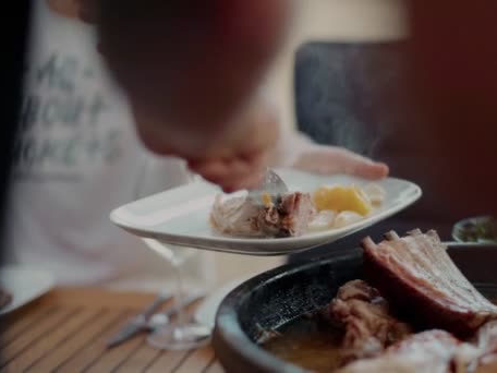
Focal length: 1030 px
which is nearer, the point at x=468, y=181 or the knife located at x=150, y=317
The point at x=468, y=181
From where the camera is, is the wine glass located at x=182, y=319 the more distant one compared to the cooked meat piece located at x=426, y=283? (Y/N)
Y
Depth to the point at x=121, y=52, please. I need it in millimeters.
660 mm
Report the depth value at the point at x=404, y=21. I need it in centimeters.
62.1 cm
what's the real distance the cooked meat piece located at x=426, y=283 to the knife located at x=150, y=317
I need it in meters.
0.580 m
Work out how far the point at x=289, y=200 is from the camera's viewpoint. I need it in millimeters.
776 mm
